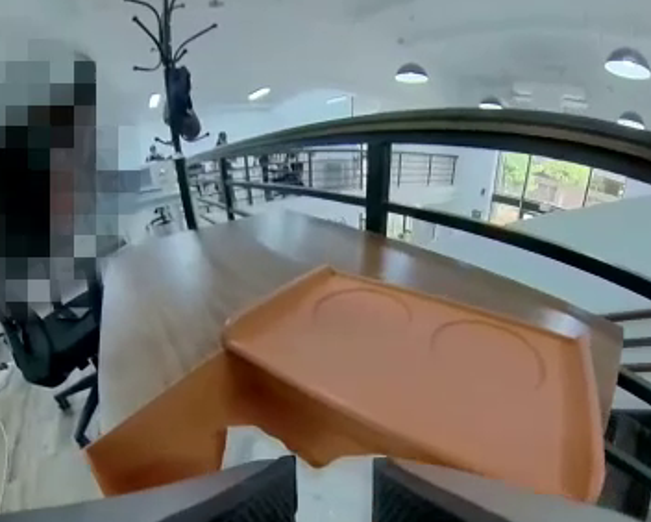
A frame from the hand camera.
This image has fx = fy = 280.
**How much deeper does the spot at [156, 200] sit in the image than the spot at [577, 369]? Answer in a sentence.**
The additional distance from the camera to the spot at [156, 200], beyond the spot at [577, 369], is 190.8 centimeters.

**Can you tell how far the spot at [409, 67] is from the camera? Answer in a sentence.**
Along the camera's viewing axis, the spot at [409, 67] is 491.5 centimeters out.

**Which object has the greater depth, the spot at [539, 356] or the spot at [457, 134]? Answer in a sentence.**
For the spot at [539, 356] versus the spot at [457, 134], the deeper object is the spot at [457, 134].

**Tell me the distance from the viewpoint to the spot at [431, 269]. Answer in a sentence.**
Along the camera's viewing axis, the spot at [431, 269] is 51.3 centimeters out.

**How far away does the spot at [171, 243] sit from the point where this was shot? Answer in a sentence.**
Relative to the camera, the spot at [171, 243] sits at a depth of 72.7 centimeters.

